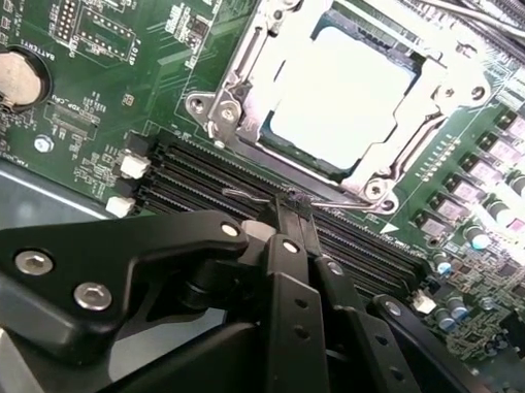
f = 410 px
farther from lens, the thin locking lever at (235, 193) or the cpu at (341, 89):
thin locking lever
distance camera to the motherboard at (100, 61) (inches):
6.1
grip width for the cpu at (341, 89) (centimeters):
4.3
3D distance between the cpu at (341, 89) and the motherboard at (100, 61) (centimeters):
9.3
